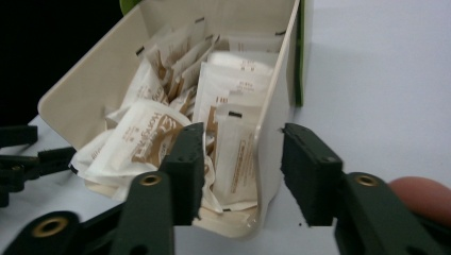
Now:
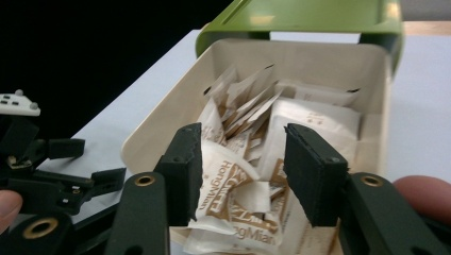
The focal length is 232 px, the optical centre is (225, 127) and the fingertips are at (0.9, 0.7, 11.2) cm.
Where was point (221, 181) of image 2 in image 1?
[150, 131]
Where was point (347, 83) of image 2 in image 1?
[274, 26]
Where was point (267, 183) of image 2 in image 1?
[204, 133]
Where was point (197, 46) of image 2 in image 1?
[122, 4]
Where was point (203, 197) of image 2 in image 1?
[133, 147]
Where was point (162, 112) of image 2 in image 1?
[85, 70]
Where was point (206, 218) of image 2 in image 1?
[133, 165]
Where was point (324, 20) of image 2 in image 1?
out of view
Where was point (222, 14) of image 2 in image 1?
out of view
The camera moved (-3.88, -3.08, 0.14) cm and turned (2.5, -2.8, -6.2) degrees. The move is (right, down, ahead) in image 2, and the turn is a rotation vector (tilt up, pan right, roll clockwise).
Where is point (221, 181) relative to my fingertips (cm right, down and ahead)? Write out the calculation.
In image 1: (150, 131)
Lens distortion: small
Corrected for the turn = (150, 131) rotated by (-2.5, 2.8, 6.2) degrees = (162, 134)
Disparity in x = 162 - 221 = -59 px
Pixels from centre = 162 - 225 = -63 px
Depth = (focal length * move right - pixels from centre * move ahead) / disparity = (232 * (-3.88) - (-63) * 0.14) / (-59) = (-900.16 - (-8.82)) / (-59) = -891.34 / (-59) = 15.1 cm
Right of the camera = (x - centre x) * depth / focal length = (221 - 225) * 15.1 / 232 = -0.3 cm
Down from the camera = (y - centre y) * depth / focal length = (181 - 127) * 15.1 / 232 = 3.5 cm
From the fingertips = (right, down, depth) - fingertips = (-0.3, 3.5, 15.1) - (0.9, 0.7, 11.2) = (-1.2, 2.8, 3.9) cm
Would closing now pinch that exact spot? no
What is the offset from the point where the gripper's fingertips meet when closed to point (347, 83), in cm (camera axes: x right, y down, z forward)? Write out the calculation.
In image 1: (274, 26)
Lens distortion: small
Corrected for the turn = (274, 26) rotated by (-2.5, 2.8, 6.2) degrees = (295, 43)
Disparity in x = 295 - 347 = -52 px
Pixels from centre = 295 - 225 = 70 px
Depth = (focal length * move right - pixels from centre * move ahead) / disparity = (232 * (-3.88) - 70 * 0.14) / (-52) = (-900.16 - 9.8) / (-52) = -909.96 / (-52) = 17.5 cm
Right of the camera = (x - centre x) * depth / focal length = (347 - 225) * 17.5 / 232 = 9.2 cm
Down from the camera = (y - centre y) * depth / focal length = (83 - 127) * 17.5 / 232 = -3.3 cm
From the fingertips = (right, down, depth) - fingertips = (9.2, -3.3, 17.5) - (0.9, 0.7, 11.2) = (8.3, -4.0, 6.3) cm
Would closing now pinch that exact spot? no
